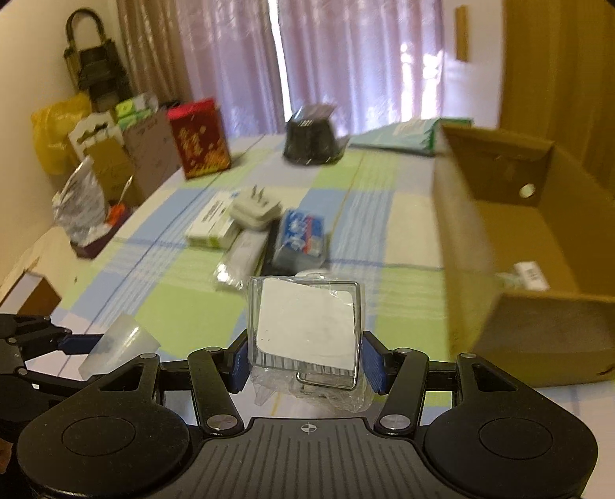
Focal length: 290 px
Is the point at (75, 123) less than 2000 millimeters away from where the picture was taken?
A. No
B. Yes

B. Yes

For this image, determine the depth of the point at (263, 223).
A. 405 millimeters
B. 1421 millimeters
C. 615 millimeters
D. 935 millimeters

A. 405 millimeters

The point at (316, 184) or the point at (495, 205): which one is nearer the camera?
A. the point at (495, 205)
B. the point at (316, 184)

A. the point at (495, 205)

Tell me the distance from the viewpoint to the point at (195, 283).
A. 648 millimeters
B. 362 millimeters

B. 362 millimeters

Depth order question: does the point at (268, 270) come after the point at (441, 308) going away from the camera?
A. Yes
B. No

A. Yes

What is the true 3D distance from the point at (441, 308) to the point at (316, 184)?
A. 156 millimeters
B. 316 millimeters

B. 316 millimeters

